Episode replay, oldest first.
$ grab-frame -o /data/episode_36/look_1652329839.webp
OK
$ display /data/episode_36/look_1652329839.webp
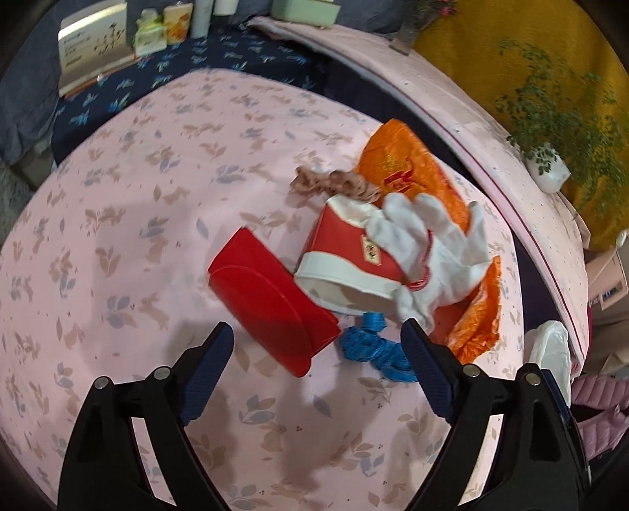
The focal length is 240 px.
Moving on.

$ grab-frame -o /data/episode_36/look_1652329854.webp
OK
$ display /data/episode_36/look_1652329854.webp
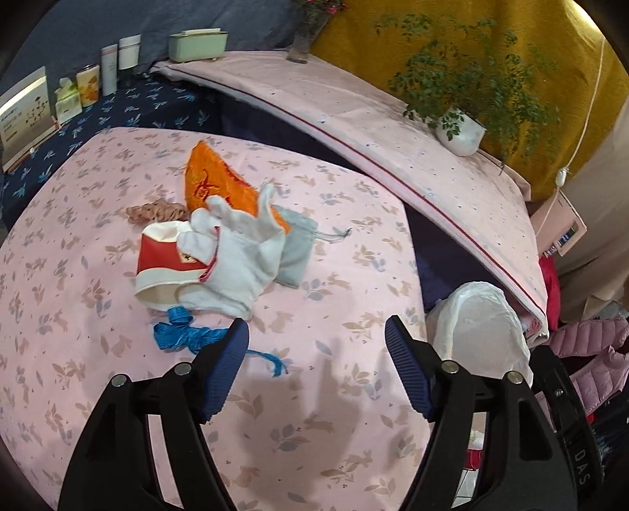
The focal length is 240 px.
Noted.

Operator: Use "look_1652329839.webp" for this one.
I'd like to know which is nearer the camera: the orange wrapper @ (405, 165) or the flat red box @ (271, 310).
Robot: The flat red box.
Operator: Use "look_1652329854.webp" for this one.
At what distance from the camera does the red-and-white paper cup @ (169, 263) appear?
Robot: 18.6 cm.
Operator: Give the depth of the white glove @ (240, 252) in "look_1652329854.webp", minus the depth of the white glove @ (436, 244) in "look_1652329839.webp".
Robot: 3.3 cm.
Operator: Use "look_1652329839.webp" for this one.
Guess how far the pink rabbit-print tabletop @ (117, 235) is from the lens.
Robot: 15.5 cm.
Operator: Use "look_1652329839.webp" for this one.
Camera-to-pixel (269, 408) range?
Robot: 13.9 cm.
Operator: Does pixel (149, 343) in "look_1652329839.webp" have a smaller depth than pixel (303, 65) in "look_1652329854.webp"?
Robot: Yes.
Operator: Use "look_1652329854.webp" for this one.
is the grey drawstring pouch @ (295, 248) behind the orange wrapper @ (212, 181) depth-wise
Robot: Yes.
